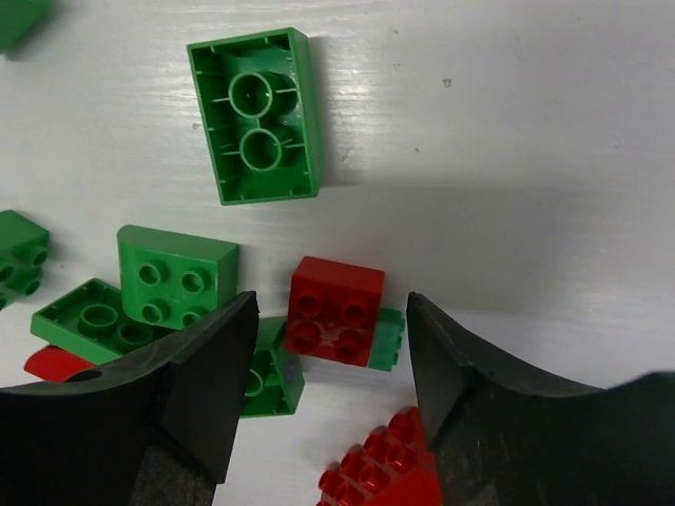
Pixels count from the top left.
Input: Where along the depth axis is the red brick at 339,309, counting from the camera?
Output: approx. 0.143 metres
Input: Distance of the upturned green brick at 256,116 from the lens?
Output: approx. 0.120 metres
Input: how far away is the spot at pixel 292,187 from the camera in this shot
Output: approx. 0.129 metres
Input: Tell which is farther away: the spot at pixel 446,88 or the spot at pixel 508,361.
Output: the spot at pixel 446,88
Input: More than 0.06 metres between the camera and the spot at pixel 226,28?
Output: yes
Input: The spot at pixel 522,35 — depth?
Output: approx. 0.123 metres
